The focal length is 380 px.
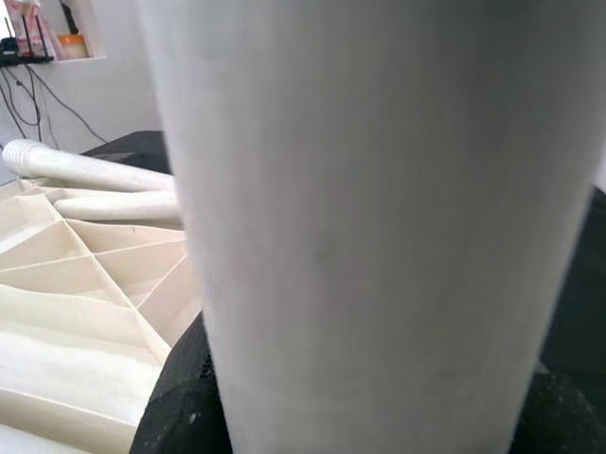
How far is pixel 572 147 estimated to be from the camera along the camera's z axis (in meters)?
0.048

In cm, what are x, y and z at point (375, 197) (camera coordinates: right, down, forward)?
(0.9, -0.4, 4.7)

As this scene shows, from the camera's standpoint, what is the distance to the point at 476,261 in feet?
0.166

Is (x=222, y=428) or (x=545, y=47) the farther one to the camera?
(x=222, y=428)

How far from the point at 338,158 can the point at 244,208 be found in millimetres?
14

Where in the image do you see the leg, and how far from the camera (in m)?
(379, 188), 0.046 m

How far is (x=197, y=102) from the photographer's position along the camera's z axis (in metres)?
0.048

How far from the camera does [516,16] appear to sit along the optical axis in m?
0.039

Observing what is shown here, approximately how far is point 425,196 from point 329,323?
0.073 ft

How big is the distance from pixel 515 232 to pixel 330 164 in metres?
0.027

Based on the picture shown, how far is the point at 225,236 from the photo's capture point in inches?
2.15

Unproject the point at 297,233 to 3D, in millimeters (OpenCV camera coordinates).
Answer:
(0, 1, 50)

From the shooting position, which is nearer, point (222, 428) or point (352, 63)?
point (352, 63)

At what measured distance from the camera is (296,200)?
0.161ft

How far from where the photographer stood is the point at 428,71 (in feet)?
0.136

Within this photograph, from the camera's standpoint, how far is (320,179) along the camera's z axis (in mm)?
47
